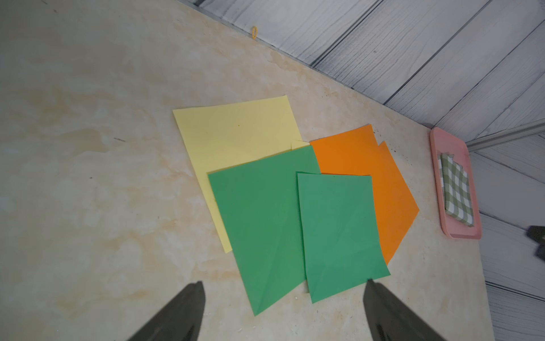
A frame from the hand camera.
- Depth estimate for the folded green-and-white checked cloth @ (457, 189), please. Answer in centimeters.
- 54.8 centimeters
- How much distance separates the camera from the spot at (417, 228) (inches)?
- 17.8 inches
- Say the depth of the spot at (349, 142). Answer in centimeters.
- 40.0 centimeters
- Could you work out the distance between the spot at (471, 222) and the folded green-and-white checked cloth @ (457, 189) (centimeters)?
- 9.7 centimeters
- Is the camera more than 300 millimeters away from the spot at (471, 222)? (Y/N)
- Y
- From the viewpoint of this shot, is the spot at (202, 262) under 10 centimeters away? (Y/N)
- N
